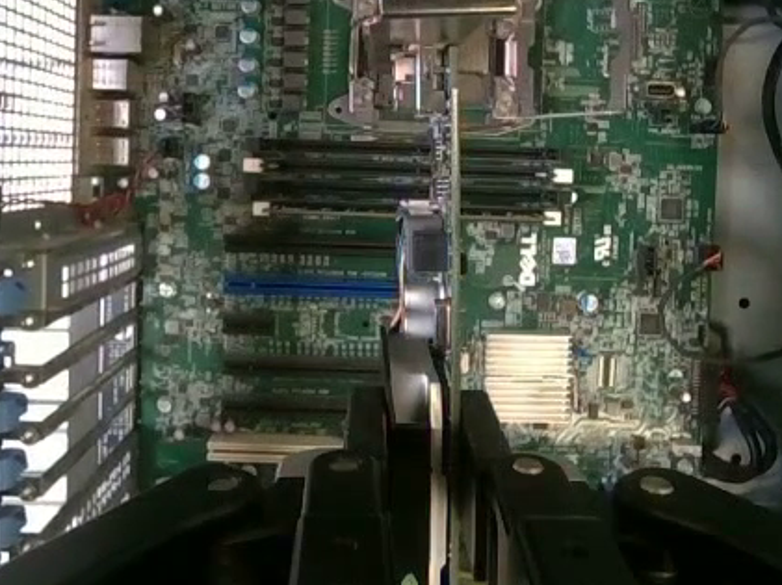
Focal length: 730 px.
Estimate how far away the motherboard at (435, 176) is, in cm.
35.9
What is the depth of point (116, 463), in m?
0.34
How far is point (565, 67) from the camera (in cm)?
35.7
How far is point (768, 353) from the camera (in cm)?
35.1
